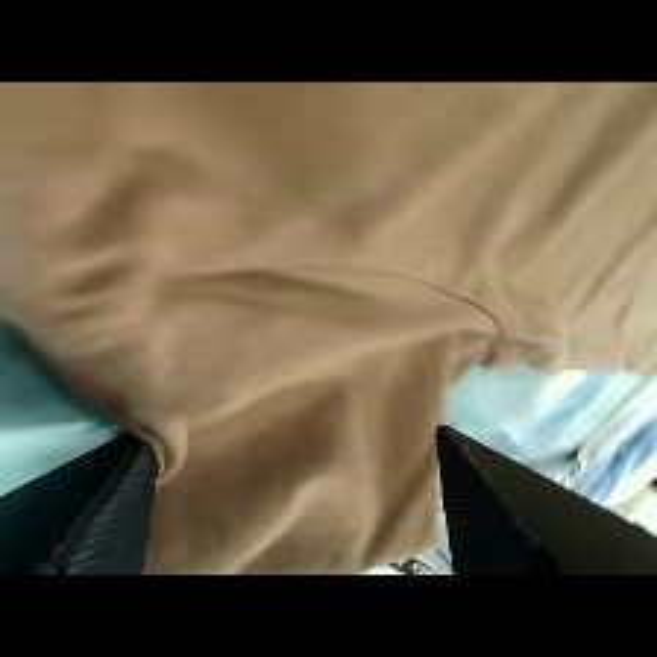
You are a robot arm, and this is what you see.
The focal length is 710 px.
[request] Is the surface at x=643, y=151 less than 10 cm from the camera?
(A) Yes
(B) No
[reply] (B) No
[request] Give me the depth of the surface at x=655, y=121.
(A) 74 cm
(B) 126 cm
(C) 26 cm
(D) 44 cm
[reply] (C) 26 cm
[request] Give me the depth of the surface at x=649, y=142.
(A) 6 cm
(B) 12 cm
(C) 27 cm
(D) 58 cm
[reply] (C) 27 cm
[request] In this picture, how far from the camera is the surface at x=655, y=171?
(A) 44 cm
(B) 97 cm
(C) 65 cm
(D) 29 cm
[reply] (D) 29 cm
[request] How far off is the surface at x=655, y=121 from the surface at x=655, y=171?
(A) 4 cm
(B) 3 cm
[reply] (A) 4 cm
